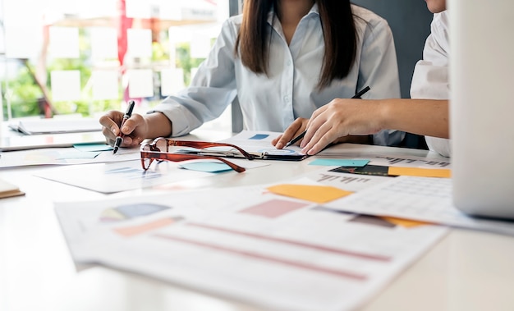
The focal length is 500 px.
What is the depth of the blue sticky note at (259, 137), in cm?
118.8
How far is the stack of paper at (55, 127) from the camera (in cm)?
144.9
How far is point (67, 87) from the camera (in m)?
1.85
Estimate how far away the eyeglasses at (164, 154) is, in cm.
85.2
